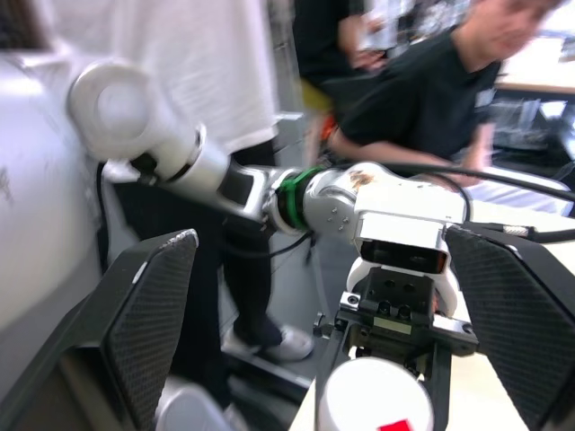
**The surface at (485,74) is how far from the camera?
a: 393.1cm
b: 89.2cm
c: 42.5cm
d: 187.2cm**
b: 89.2cm

**How much deeper does the surface at (311,348) sit in the image than the surface at (506,274)?
a: 109.6cm
b: 215.4cm**
a: 109.6cm

**The surface at (136,138) is how far from the camera?
a: 69.8cm
b: 26.1cm
c: 42.6cm**
b: 26.1cm

**How far from the camera would you say the surface at (472,294) is?
a: 9.2cm
b: 20.1cm**
a: 9.2cm

**How far away from the viewer does the surface at (345,325) sit?
a: 19.2cm
b: 86.9cm
c: 184.9cm
d: 40.8cm**
a: 19.2cm

**Camera distance of the surface at (287,218)?
a: 33.4cm
b: 10.4cm
c: 18.7cm**
a: 33.4cm

**Could you work out the distance between the surface at (506,274) and the surface at (136,138)?
a: 86.9cm
b: 38.2cm
c: 57.6cm
d: 25.3cm**
d: 25.3cm

**I need the actual distance from the surface at (472,294) to the surface at (311,348), not the on-screen one.
a: 116.4cm
b: 241.1cm**
a: 116.4cm

